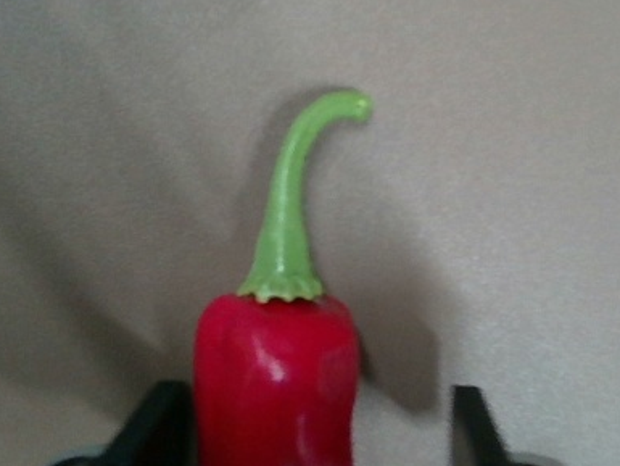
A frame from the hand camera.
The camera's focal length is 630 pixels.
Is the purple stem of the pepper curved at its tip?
The stem is curved at its tip, but it is green rather than purple.
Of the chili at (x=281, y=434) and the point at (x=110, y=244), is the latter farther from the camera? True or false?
true
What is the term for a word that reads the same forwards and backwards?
Such a word is called a palindrome.
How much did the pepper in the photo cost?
The price of the pepper cannot be determined from the photo.
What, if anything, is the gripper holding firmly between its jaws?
Nothing; the jaws are open.
